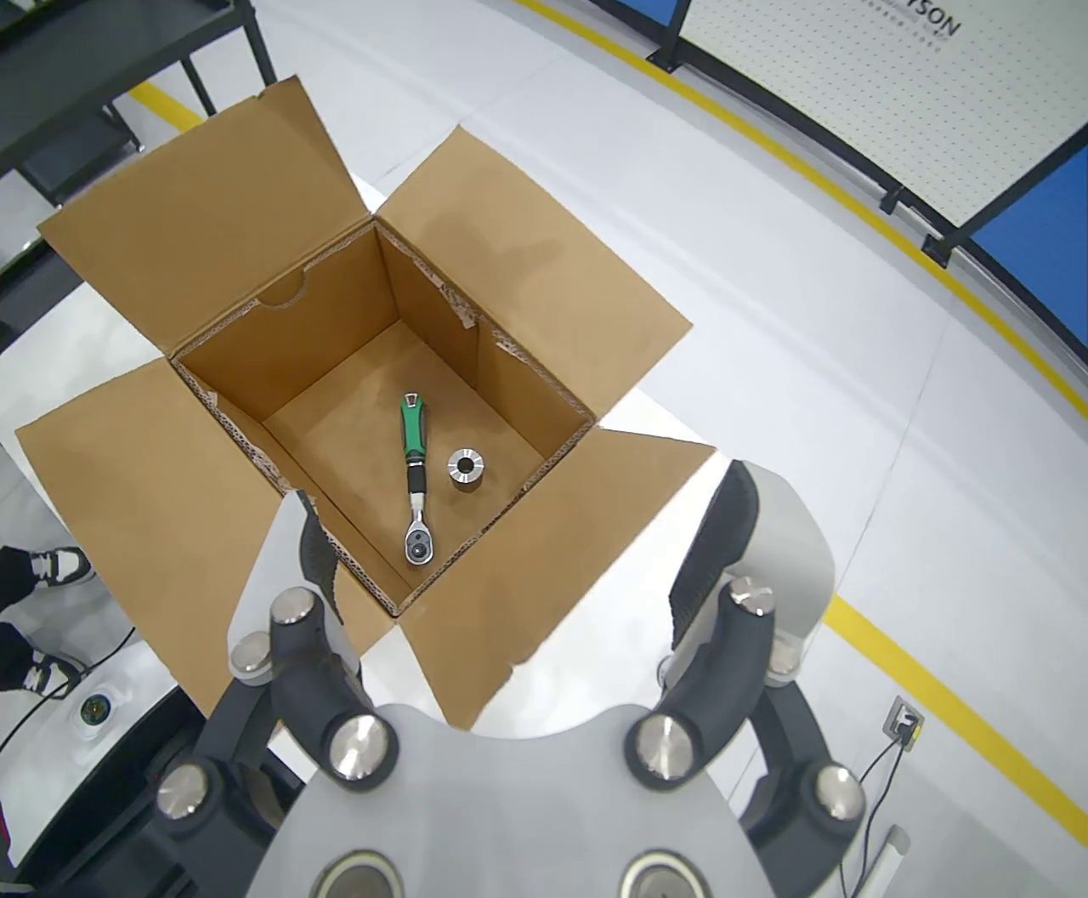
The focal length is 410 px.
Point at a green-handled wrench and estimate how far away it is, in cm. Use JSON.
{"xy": [413, 419], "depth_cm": 47.8}
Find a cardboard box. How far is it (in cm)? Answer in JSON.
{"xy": [292, 309], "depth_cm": 40.4}
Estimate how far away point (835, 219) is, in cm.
169.2
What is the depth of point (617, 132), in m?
1.682
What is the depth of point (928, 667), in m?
1.116
